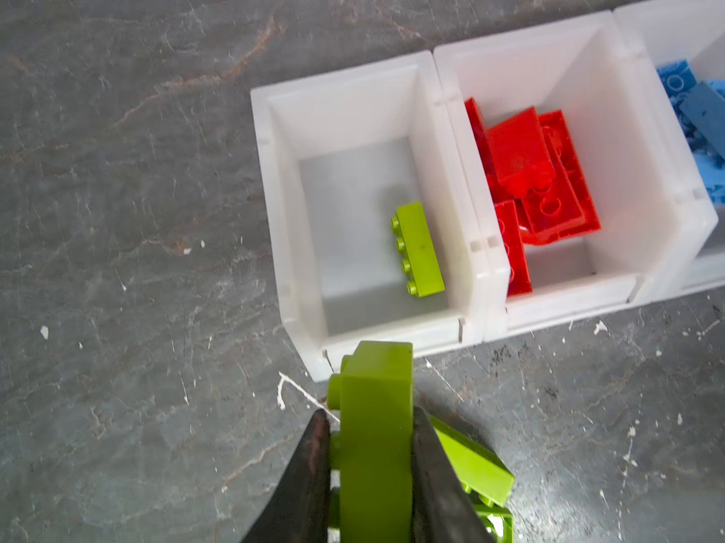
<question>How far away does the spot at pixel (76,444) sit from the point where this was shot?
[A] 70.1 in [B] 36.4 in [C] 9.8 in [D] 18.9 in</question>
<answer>C</answer>
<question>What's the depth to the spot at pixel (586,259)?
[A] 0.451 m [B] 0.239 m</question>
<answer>B</answer>
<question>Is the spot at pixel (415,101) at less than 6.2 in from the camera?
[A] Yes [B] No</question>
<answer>B</answer>
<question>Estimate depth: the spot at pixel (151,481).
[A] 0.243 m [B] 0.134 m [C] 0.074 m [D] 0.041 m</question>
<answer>A</answer>
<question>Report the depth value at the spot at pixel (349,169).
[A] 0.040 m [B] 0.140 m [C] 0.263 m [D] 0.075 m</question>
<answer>C</answer>
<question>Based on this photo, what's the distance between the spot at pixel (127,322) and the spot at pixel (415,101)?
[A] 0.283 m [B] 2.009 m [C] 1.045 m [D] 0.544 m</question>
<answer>A</answer>
